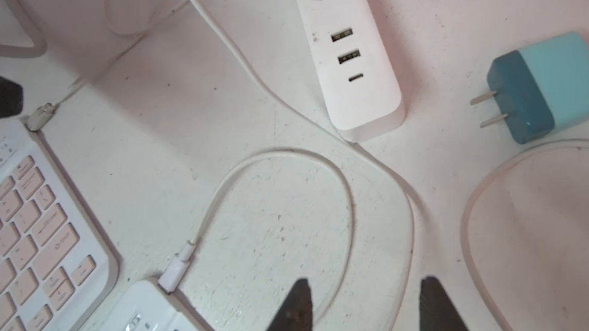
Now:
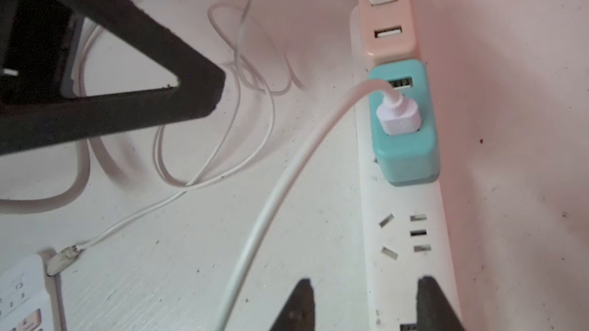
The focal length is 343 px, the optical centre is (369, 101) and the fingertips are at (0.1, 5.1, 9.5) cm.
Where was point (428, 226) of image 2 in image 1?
out of view
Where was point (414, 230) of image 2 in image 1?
out of view
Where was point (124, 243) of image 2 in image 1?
[94, 92]
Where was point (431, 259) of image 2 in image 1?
out of view
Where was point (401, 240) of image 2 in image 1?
out of view
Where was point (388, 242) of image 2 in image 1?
out of view
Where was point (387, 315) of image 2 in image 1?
[321, 35]
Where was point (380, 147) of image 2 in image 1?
out of view
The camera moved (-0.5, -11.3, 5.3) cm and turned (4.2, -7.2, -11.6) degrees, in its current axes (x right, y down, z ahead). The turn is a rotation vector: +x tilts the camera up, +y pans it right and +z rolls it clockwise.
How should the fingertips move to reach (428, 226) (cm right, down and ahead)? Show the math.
Match in image 1: out of view, so can't triangulate
Estimated depth ~ 16.4 cm
Right of the camera ~ 2.9 cm
Down from the camera ~ 5.6 cm
Offset = (right, down, depth) - fingertips = (2.9, 5.6, 16.4) - (0.1, 5.1, 9.5) = (2.8, 0.5, 6.9) cm
Is that point where the fingertips would close? no
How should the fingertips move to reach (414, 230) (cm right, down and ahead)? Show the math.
Match in image 1: out of view, so can't triangulate
Estimated depth ~ 16.4 cm
Right of the camera ~ 2.2 cm
Down from the camera ~ 5.8 cm
Offset = (right, down, depth) - fingertips = (2.2, 5.8, 16.4) - (0.1, 5.1, 9.5) = (2.1, 0.7, 6.9) cm
Is that point where the fingertips would close? no
